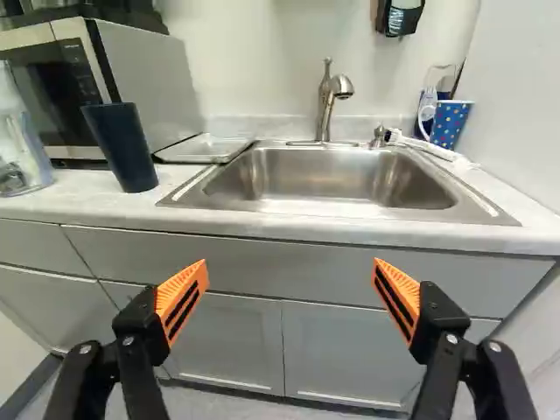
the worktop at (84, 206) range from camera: 40.3 cm
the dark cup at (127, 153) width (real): 8.1 cm
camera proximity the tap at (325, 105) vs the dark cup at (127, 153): The dark cup
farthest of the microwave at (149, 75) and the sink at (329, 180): The sink
